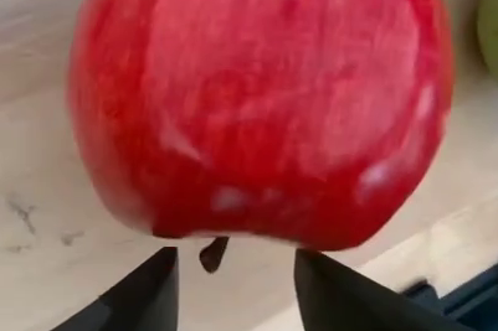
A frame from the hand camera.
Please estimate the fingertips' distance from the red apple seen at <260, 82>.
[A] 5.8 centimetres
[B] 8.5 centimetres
[A]
